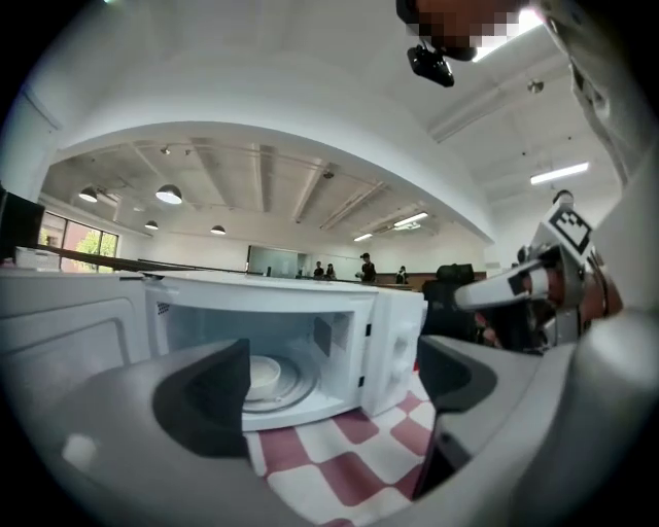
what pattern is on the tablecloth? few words red and white checks
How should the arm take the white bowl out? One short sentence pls Grip it gently by the rim and lift it clear of the plate before pulling it straight out.
Estimate how far from the lens the surface at x=339, y=235 is. (Unit: metres) Just the number. 5.98
Tell me which of the surface at x=305, y=151 and the turntable at pixel x=302, y=383 sits nearer to the lens. turntable at pixel x=302, y=383
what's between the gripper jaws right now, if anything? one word Nothing
